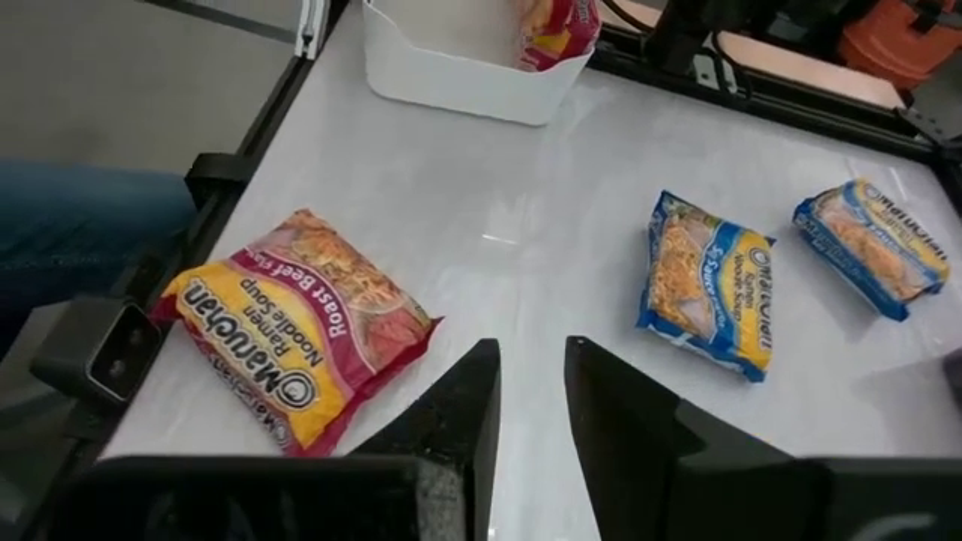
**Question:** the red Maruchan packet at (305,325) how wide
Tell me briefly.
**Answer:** About 116 mm, judging by the image.

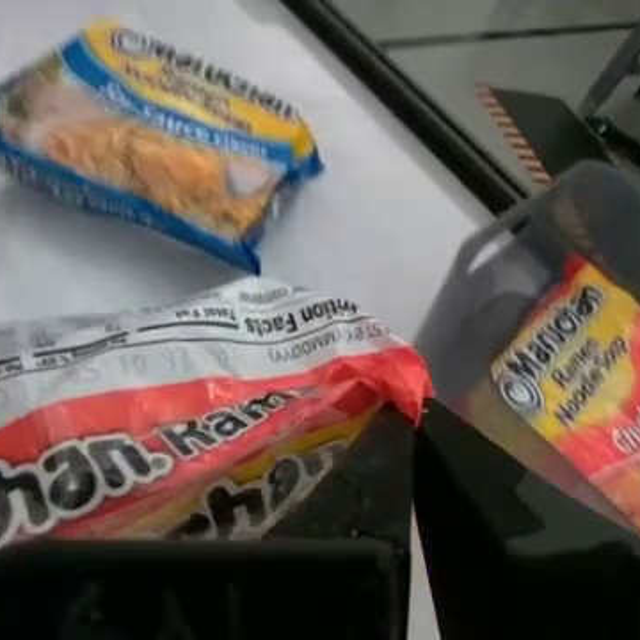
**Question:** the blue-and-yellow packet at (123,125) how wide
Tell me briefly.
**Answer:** About 122 mm, judging by the image.

